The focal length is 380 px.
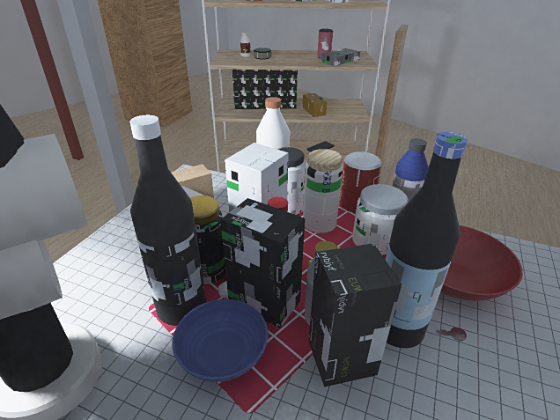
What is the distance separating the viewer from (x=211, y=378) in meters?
0.456

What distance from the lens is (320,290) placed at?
0.451 metres

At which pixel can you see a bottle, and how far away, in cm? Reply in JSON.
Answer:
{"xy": [165, 228], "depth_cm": 46.4}

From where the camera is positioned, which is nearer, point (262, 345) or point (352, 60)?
point (262, 345)

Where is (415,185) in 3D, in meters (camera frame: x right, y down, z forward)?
(0.254, -0.046, 0.723)

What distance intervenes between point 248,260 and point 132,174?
2108 mm

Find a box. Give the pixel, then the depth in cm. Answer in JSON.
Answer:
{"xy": [351, 312], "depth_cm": 41.4}

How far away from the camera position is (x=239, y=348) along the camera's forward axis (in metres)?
0.529

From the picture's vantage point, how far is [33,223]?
0.351 metres

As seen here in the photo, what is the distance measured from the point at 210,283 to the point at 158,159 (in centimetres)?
25.7

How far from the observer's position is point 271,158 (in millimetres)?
579

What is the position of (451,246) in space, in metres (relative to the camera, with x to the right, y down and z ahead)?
(0.196, 0.042, 0.440)

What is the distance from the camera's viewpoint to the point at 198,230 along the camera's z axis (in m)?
0.561

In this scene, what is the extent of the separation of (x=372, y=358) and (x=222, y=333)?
209mm

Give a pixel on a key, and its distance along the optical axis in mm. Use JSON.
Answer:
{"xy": [454, 334], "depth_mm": 555}

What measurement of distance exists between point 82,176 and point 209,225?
7.066 feet

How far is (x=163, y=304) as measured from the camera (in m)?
0.540

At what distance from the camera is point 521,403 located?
1.560 feet

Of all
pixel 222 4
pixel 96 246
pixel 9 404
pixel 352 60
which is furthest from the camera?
pixel 352 60

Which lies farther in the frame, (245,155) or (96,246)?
(96,246)
